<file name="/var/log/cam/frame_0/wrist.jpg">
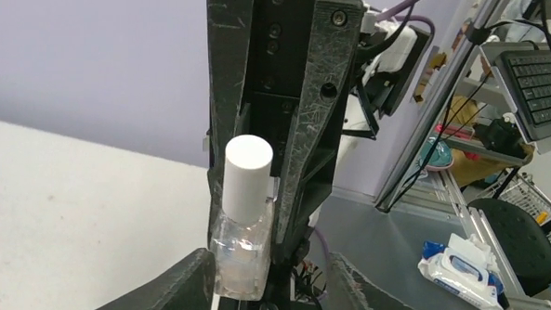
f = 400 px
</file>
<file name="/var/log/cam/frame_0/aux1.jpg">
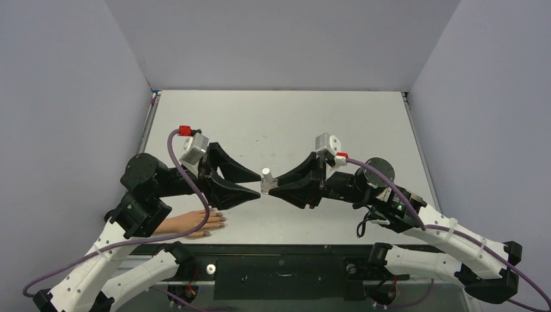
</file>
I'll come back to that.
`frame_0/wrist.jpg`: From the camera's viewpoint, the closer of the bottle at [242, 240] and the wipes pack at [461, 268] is the bottle.
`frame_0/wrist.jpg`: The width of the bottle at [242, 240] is 2 centimetres.
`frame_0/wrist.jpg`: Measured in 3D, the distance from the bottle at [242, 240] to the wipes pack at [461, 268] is 73 centimetres.
